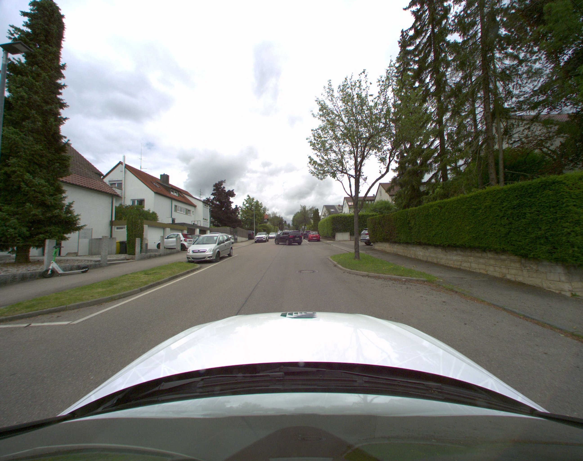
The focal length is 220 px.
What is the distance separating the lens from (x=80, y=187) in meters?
15.8

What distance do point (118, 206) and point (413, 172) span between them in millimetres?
27873

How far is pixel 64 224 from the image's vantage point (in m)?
10.2

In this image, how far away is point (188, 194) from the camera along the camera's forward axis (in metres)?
44.4

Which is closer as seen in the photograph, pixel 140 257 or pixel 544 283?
pixel 544 283

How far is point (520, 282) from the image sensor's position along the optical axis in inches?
219

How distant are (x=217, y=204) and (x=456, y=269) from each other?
45.9m

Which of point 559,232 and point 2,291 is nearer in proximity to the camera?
point 559,232

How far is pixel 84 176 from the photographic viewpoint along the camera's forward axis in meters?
17.7

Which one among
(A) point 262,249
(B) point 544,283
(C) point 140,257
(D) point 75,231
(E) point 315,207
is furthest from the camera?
(E) point 315,207

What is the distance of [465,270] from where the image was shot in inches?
286

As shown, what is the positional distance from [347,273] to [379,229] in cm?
756

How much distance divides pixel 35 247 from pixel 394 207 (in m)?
19.2

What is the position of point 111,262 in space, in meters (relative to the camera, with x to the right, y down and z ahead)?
(-9.96, 1.76, 11.81)

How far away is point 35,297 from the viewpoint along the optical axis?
5682 mm

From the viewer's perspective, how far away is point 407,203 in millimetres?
14028

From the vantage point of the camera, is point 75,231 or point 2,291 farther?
point 75,231

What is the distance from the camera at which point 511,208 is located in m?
5.48

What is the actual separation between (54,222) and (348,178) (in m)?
13.6

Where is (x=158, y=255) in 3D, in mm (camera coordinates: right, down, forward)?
(-9318, 1741, 14788)

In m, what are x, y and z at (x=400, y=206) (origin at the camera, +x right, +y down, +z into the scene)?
(6.97, -1.51, 14.46)

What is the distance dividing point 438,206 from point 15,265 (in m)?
16.7

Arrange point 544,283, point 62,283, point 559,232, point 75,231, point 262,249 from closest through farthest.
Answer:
point 559,232 < point 544,283 < point 62,283 < point 75,231 < point 262,249
